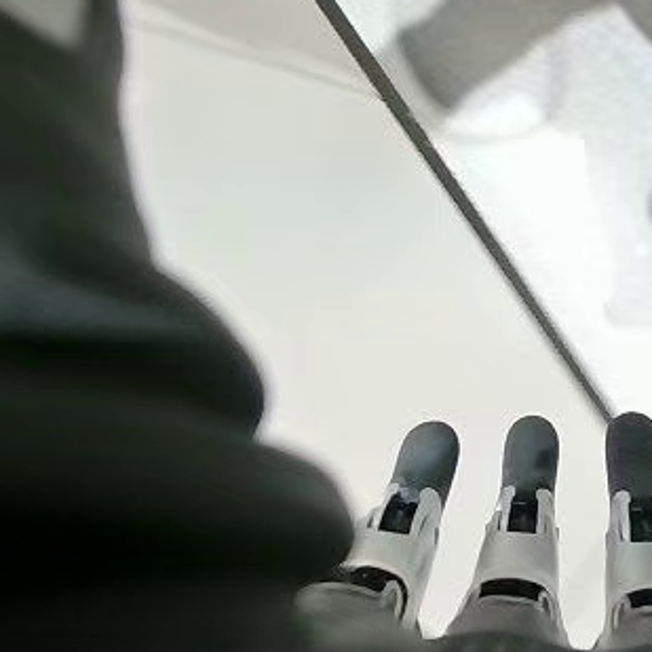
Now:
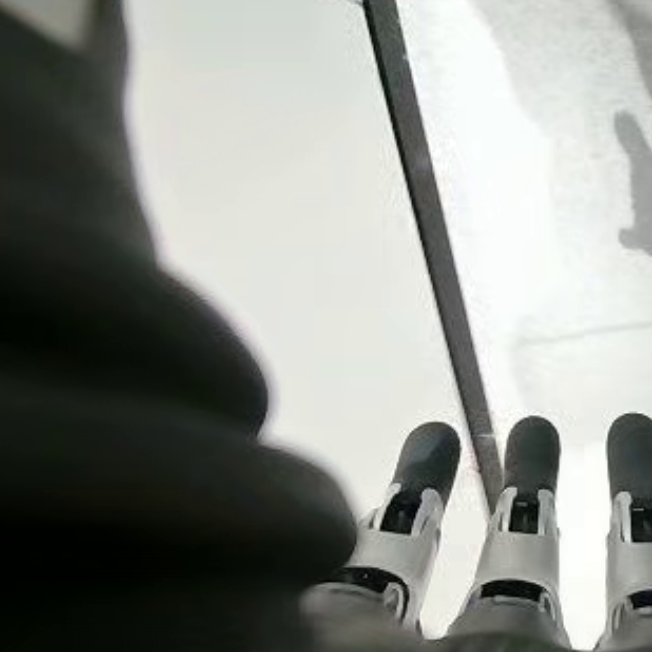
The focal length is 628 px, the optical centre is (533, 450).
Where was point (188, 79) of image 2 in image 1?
[229, 146]
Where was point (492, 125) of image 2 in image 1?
[517, 144]
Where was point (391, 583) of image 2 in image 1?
on the gripper
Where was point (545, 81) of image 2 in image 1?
[554, 79]
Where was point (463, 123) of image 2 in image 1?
[488, 155]
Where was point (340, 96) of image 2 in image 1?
[370, 152]
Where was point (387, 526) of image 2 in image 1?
on the gripper
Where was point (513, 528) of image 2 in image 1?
on the gripper
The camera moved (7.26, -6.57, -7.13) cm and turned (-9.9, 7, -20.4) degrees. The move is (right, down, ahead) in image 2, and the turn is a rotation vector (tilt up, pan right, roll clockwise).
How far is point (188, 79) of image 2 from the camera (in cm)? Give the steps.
Same point in image 1: (229, 146)
Lens distortion: small
With the camera's turn undone = (229, 146) rotated by (9.9, -7, 20.4) degrees = (258, -151)
Parallax in y = -151 − 79 = -230 px
Pixels from centre = -151 − 450 = -601 px
Depth = (focal length × move down − pixels from centre × move ahead) / parallax = (628 × (-6.57) − (-601) × (-7.13)) / (-230) = (-4125.96 − 4285.13) / (-230) = -8411.09 / (-230) = 36.6 cm
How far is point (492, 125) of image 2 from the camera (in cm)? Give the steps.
Same point in image 1: (517, 144)
Lens distortion: small
With the camera's turn undone = (517, 144) rotated by (9.9, -7, 20.4) degrees = (576, 0)
Parallax in y = 0 − 125 = -125 px
Pixels from centre = 0 − 450 = -450 px
Depth = (focal length × move down − pixels from centre × move ahead) / parallax = (628 × (-6.57) − (-450) × (-7.13)) / (-125) = (-4125.96 − 3208.5) / (-125) = -7334.46 / (-125) = 58.7 cm
